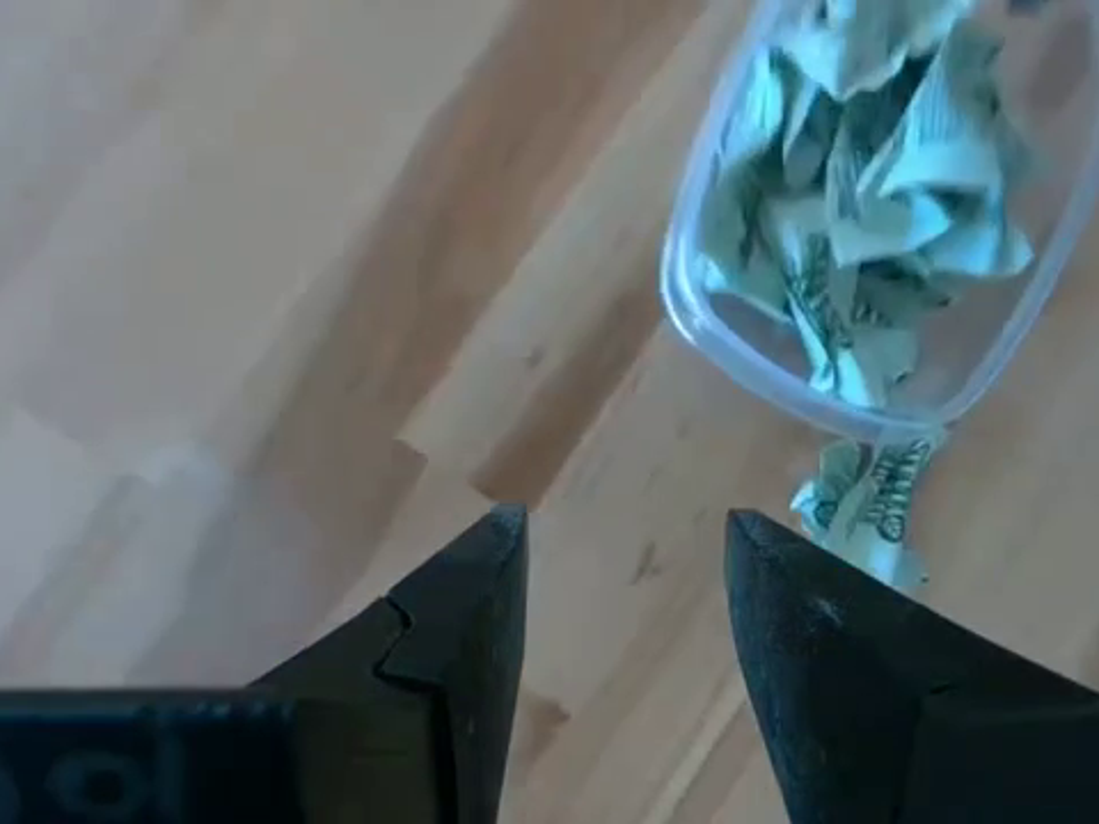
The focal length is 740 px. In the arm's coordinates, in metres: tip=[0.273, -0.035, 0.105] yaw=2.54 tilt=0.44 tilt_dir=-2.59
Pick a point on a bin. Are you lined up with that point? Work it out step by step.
Bin: at (692, 298)
Going straight down, the gripper lands at: (535, 501)
Gap right in the picture ≈ 0.041 m
Gap up in the picture ≈ 0.056 m
Picture right, in the arm's axes = (cos(yaw), sin(yaw)) = (cos(2.54), sin(2.54)) = (-0.824, 0.566)
Picture up, in the arm's axes = (-sin(yaw), cos(yaw)) = (-0.566, -0.824)
Move = gap right × picture right + gap up × picture up = 0.041 × (-0.824, 0.566) + 0.056 × (-0.566, -0.824) = (-0.065, -0.023) m
Goal = tip + move = (0.273, -0.035) + (-0.065, -0.023) = (0.208, -0.058) m
Distance to move = √((-0.065)² + (-0.023)²) = 0.069 m
Lined up (within 0.02 m)? 0.069 ≥ 0.02, so no
